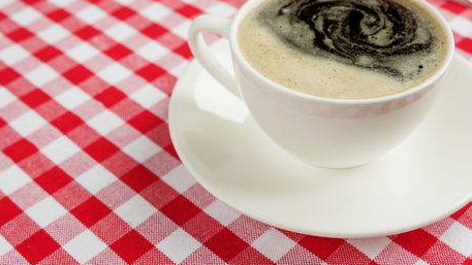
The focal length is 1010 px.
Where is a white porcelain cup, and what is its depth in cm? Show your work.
Location: (320, 113)
Edges: (192, 52), (417, 126)
Span in the image = √((417 − 192)² + (126 − 52)²) = 237 px
Actual span ≈ 10.2 cm
Depth = focal length × actual span ÷ span in the image = 1010 × 10.2 ÷ 237 = 43.5 cm
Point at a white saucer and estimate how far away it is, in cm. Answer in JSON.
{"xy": [342, 192], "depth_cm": 44.3}
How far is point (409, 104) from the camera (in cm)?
42.6
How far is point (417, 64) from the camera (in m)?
0.444
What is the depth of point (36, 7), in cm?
60.8
